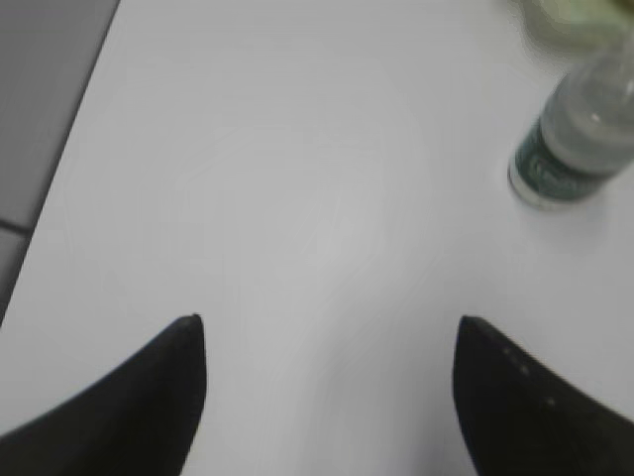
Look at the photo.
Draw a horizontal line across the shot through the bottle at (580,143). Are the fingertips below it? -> yes
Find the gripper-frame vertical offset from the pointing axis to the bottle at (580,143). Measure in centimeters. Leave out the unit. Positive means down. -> -2.2
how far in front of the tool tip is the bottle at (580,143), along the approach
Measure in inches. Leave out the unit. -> 6.2
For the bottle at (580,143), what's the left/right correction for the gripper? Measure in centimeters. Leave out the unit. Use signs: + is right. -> 13.4
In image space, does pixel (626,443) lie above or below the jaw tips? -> below
